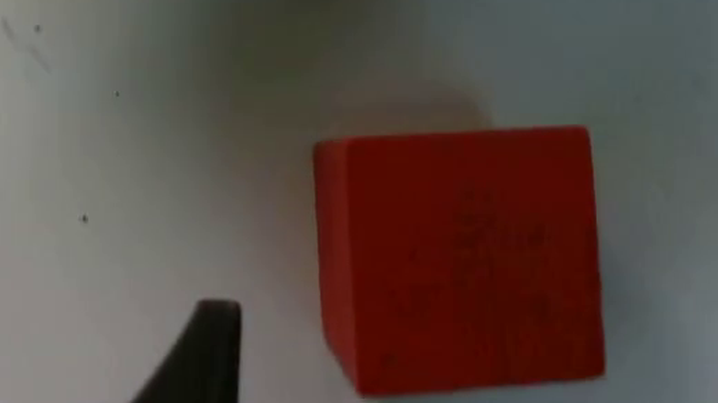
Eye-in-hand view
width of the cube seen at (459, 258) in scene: 0.062 m.
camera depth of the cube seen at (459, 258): 0.162 m.
